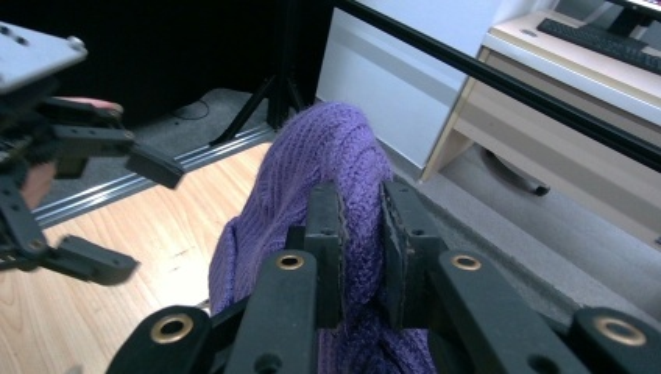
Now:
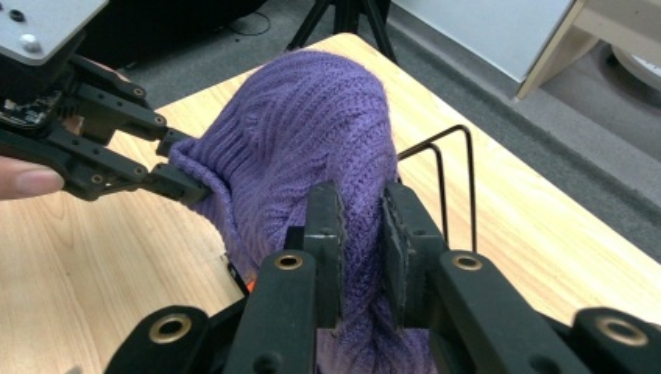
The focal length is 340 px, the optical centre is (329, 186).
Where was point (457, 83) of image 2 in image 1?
hidden
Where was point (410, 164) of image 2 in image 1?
hidden
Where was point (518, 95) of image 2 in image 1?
[421, 178]
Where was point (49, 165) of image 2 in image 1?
[57, 269]
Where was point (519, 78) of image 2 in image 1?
[421, 165]
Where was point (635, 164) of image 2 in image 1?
[510, 235]
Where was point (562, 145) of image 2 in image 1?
[456, 220]
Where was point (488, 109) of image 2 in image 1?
hidden
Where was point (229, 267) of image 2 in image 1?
hidden
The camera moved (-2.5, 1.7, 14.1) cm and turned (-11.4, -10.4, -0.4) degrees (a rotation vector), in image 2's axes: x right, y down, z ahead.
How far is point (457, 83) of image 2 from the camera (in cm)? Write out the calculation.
Match in image 1: hidden, so can't triangulate
Depth ≈ 139.1 cm
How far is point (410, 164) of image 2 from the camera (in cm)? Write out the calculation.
Match in image 1: hidden, so can't triangulate
Depth ≈ 40.8 cm
